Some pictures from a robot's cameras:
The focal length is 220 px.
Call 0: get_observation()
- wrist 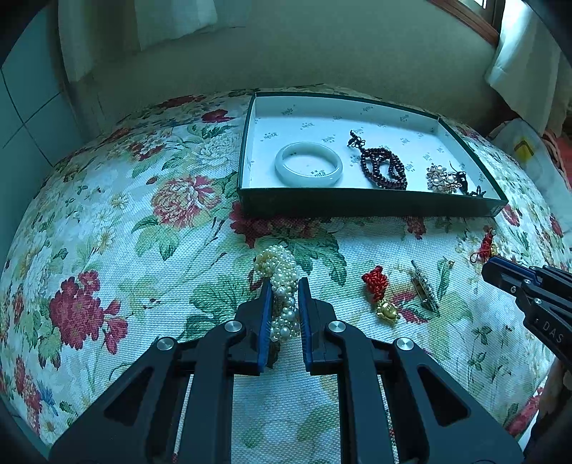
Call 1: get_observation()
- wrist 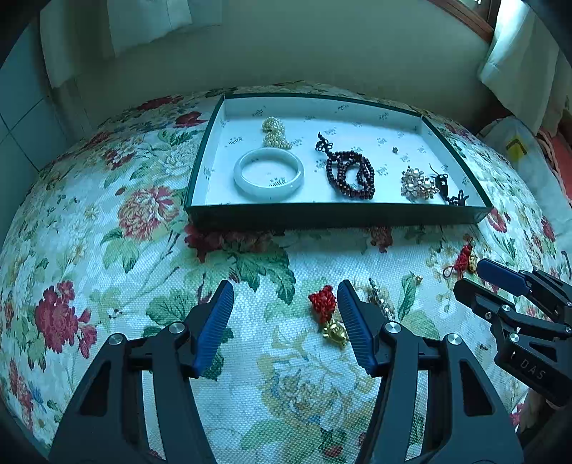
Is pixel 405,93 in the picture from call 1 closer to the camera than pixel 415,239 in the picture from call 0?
no
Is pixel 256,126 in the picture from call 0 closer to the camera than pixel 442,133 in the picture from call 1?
yes
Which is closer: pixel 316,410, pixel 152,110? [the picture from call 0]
pixel 316,410
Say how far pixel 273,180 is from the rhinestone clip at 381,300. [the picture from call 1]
roughly 145 millimetres
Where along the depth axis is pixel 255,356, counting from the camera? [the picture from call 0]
roughly 64 millimetres
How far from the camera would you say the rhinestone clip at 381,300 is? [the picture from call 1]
roughly 141 millimetres
